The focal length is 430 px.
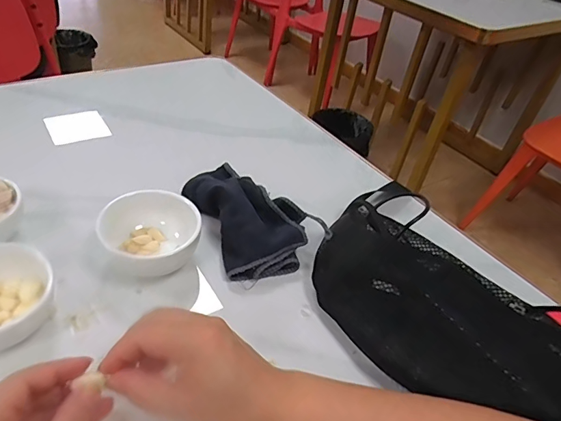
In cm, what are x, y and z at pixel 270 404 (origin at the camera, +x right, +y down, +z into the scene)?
(-0.7, 12.0, 26.7)

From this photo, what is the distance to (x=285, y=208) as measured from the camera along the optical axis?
45.6cm

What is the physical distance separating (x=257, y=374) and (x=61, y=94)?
1.901 feet

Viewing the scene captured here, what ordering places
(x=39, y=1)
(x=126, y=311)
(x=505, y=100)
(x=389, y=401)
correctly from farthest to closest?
(x=505, y=100) → (x=39, y=1) → (x=126, y=311) → (x=389, y=401)

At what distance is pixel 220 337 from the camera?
266mm

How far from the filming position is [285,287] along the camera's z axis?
42.9 cm

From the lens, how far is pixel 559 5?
176.5cm

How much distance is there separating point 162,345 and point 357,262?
21.8cm

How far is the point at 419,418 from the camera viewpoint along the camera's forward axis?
0.928ft

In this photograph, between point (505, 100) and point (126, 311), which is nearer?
point (126, 311)

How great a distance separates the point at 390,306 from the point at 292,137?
334mm

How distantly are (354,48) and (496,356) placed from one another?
2.330m

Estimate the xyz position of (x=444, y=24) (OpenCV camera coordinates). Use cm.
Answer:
(50.0, -56.8, 135.9)

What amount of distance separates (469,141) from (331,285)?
6.386ft

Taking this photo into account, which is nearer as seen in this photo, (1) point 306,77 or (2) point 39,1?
(2) point 39,1

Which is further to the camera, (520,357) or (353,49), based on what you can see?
(353,49)

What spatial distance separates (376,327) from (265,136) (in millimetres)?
348

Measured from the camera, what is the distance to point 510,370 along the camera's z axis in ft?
1.086

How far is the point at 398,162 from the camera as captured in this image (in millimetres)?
1842

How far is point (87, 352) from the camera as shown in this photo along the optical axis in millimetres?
338

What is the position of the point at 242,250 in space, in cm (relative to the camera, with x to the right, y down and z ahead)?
(-3.7, 3.9, 42.2)

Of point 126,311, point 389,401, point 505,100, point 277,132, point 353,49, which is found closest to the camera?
point 389,401

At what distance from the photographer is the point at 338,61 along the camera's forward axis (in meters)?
1.805
